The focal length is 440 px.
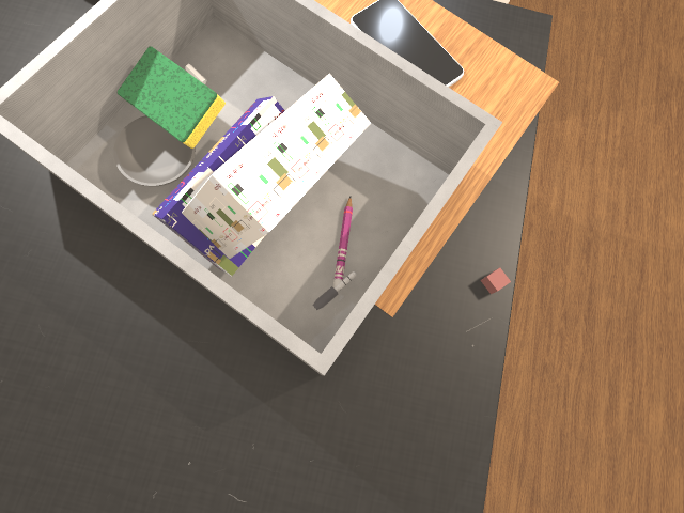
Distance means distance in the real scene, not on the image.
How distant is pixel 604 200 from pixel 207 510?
159.2 centimetres

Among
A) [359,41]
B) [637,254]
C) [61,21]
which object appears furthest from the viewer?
[637,254]

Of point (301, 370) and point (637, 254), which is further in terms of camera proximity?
point (637, 254)

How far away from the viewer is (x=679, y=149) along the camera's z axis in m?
1.616

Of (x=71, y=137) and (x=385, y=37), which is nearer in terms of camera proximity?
(x=71, y=137)

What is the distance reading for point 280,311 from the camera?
491mm

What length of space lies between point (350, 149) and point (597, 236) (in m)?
1.292

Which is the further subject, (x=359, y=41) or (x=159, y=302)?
(x=159, y=302)

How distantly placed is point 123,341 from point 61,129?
242 mm

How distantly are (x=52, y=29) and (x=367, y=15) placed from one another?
41.1cm

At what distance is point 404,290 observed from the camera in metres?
0.509

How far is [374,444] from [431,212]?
0.251 metres

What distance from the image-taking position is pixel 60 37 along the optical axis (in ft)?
1.406

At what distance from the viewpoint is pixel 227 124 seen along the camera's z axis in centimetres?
54.6

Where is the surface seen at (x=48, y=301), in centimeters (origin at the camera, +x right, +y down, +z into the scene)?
(-32.1, 5.0, 48.0)

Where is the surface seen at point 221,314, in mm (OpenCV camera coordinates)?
(-134, 65, 489)

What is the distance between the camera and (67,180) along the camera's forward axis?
0.392 m

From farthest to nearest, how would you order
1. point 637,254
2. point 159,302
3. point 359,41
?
1. point 637,254
2. point 159,302
3. point 359,41

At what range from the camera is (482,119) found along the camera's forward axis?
1.432ft

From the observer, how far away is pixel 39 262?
1.610 feet

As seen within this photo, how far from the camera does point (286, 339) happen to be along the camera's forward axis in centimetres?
36.9

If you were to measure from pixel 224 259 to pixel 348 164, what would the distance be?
0.637 ft

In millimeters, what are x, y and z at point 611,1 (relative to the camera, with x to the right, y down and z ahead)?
(1092, -1032, 1776)
